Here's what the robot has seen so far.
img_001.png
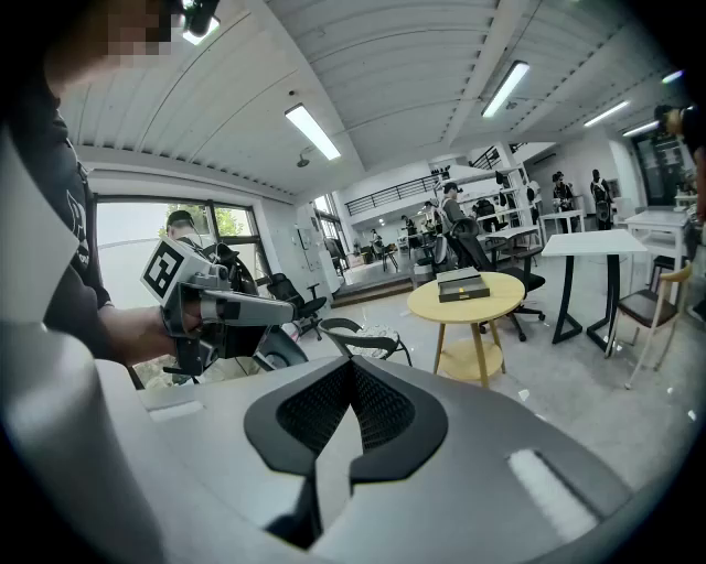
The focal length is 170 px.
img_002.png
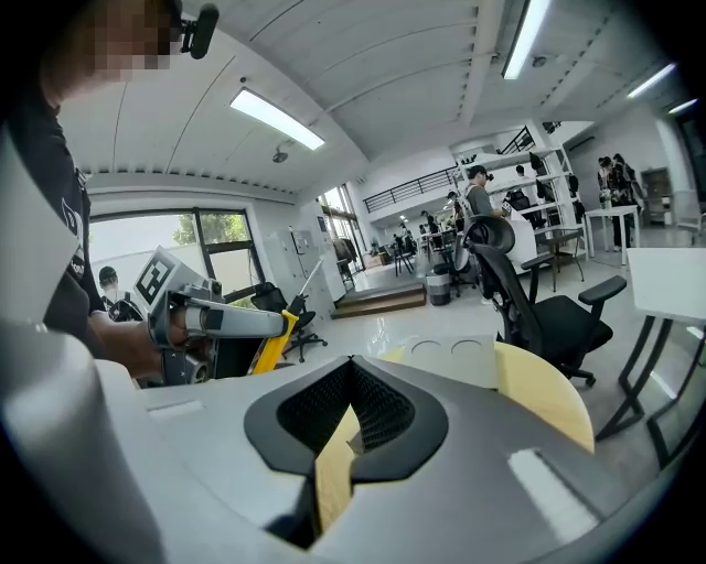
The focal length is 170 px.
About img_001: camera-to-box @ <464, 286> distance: 0.81 meters
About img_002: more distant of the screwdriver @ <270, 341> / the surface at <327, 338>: the surface at <327, 338>
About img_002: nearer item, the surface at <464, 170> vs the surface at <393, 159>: the surface at <464, 170>
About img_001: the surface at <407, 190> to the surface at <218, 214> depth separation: 3.14 meters
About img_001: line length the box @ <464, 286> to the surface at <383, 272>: 3.77 meters
